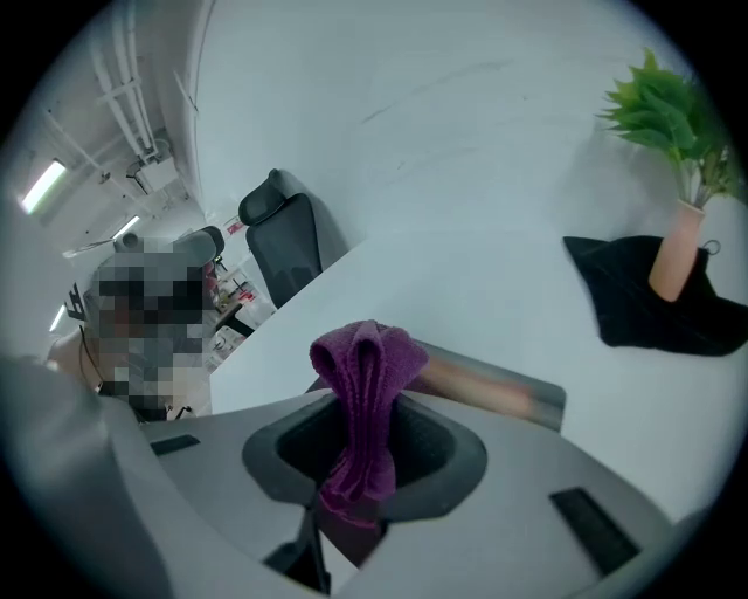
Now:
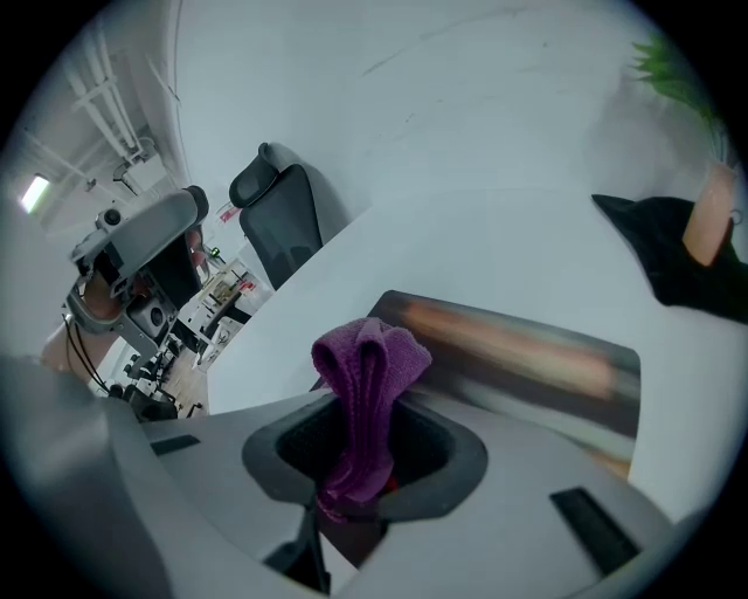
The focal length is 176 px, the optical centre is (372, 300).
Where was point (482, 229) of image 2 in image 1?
[451, 274]
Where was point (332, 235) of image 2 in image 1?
[331, 262]
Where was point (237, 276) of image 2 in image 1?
[237, 284]
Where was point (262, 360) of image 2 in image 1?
[262, 371]
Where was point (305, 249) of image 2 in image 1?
[306, 271]
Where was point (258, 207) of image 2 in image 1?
[265, 227]
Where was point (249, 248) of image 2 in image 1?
[252, 262]
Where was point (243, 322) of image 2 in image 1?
[244, 334]
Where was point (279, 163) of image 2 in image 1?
[287, 190]
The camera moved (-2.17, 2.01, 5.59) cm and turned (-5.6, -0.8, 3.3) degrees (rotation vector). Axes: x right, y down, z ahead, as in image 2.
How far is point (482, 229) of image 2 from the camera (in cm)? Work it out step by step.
Match in image 1: (451, 274)
Lens distortion: too large to triangulate
Depth ≈ 21.2 cm
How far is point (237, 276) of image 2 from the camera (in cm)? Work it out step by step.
Match in image 1: (237, 284)
Lens distortion: too large to triangulate
Depth ≈ 333.4 cm
